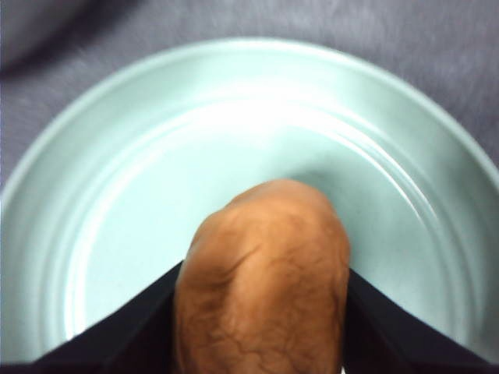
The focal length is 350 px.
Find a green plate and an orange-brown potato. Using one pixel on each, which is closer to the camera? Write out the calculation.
Green plate: at (107, 196), depth ≈ 15.4 cm
Orange-brown potato: at (260, 291), depth ≈ 7.9 cm
Comparison: 7.9 < 15.4
Answer: orange-brown potato
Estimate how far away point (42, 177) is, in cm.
14.3
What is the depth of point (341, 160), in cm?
14.2
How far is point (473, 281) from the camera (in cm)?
12.5
